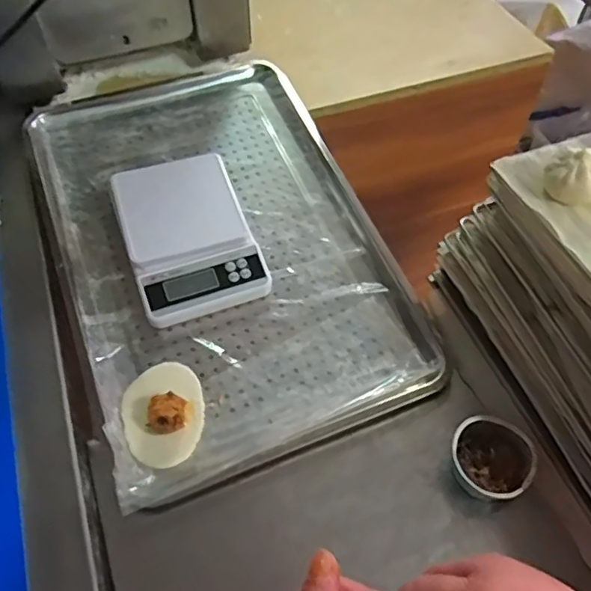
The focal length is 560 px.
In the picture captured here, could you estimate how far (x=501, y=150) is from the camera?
3.676 feet

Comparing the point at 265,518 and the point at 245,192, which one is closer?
the point at 265,518

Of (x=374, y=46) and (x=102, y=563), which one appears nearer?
(x=102, y=563)

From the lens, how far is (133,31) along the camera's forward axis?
84.8 cm

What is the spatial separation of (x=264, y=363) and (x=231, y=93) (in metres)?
0.46

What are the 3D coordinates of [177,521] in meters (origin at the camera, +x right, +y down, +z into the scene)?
(-0.116, 0.224, 0.552)

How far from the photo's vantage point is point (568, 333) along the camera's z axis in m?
0.55

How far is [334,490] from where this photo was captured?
1.863 feet

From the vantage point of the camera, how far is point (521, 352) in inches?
23.12

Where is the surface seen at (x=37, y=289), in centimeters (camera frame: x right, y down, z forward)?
(-30.8, -0.7, 66.6)

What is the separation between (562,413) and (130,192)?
0.56 metres

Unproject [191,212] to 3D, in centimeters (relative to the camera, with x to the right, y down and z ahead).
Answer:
(-13.3, -10.6, 71.5)

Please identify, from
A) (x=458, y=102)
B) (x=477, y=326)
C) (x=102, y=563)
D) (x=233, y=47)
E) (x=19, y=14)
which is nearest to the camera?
(x=102, y=563)

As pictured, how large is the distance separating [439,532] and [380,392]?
0.15 meters

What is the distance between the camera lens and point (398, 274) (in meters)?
0.70

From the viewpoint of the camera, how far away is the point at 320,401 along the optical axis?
62.2 cm

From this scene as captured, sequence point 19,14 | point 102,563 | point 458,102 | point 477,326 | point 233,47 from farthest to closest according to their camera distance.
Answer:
point 458,102 → point 233,47 → point 19,14 → point 477,326 → point 102,563

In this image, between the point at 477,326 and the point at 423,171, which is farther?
the point at 423,171

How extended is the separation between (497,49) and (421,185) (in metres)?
0.28

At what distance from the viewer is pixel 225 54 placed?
0.92 metres

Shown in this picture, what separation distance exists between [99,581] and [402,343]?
1.313 ft

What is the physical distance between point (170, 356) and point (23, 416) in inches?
6.47

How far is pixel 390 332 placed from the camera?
677 mm
